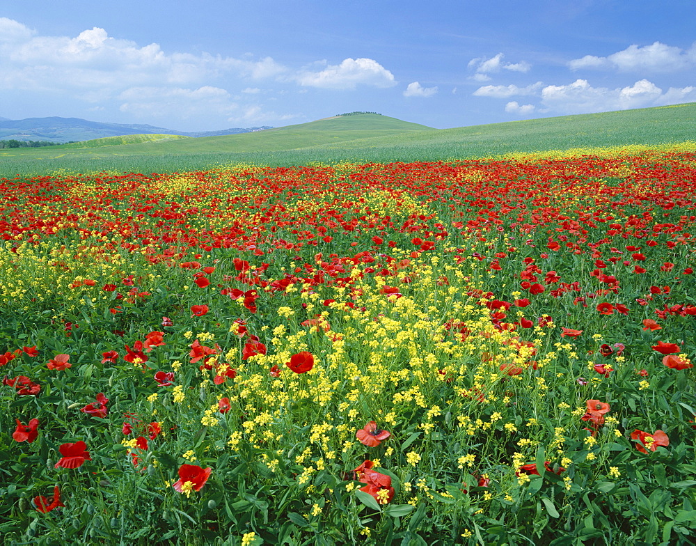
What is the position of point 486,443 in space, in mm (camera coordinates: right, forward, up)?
(776, 2266, -960)

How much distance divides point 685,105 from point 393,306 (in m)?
79.1

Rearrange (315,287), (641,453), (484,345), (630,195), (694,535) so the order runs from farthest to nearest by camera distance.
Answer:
1. (630,195)
2. (315,287)
3. (484,345)
4. (641,453)
5. (694,535)

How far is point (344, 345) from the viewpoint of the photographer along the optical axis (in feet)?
9.84

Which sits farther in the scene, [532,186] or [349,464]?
[532,186]

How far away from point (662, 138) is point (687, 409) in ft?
99.6

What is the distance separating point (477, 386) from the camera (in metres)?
2.33

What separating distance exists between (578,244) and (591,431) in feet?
14.0

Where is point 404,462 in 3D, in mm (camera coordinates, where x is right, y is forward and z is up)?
(295, 2125, -996)

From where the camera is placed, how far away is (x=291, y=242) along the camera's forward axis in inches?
237

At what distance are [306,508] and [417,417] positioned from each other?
2.67 ft

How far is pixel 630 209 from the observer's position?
755cm

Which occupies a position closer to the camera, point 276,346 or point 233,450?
point 233,450

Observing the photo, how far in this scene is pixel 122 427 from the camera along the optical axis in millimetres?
2502

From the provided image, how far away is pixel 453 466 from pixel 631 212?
732 centimetres

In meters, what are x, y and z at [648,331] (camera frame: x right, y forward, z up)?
(2.40, 3.22, -0.47)

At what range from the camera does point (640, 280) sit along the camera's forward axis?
468cm

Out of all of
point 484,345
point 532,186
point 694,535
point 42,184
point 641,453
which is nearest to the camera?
point 694,535

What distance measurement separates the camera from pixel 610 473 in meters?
1.94

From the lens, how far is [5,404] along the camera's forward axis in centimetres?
272

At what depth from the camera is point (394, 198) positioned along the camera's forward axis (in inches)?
351

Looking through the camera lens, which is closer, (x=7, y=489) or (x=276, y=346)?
(x=7, y=489)

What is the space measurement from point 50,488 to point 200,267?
278cm
